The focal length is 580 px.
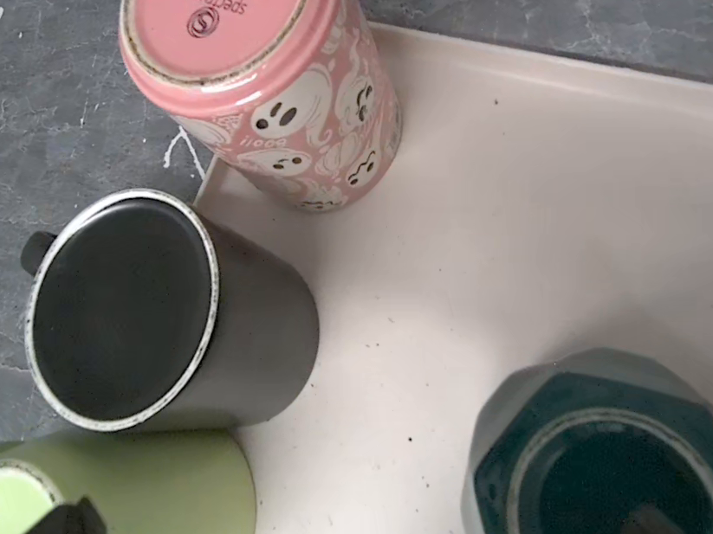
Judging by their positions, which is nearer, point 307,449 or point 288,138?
point 288,138

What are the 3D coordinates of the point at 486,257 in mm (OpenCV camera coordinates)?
(59, -5, 269)

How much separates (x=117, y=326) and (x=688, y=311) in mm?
221

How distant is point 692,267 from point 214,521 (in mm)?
220

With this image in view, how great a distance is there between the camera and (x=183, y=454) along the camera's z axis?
0.25 meters

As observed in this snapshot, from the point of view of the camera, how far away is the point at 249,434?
287mm

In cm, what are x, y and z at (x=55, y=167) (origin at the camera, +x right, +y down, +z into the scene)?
(-19.1, -6.0, 36.4)

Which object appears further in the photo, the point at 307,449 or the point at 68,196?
the point at 68,196

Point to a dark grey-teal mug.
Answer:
(613,491)

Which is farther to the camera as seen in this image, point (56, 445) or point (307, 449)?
point (307, 449)

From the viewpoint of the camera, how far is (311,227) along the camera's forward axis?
299 millimetres

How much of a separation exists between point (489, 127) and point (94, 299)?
0.19 metres

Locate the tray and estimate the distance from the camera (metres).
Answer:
(550, 220), 0.263 metres

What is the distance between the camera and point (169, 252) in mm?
208

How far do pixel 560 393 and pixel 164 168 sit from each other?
26.6 cm

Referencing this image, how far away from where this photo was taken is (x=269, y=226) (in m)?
0.31

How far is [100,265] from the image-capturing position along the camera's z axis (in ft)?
0.71

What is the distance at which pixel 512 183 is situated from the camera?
0.27 meters

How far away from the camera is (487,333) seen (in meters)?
0.26
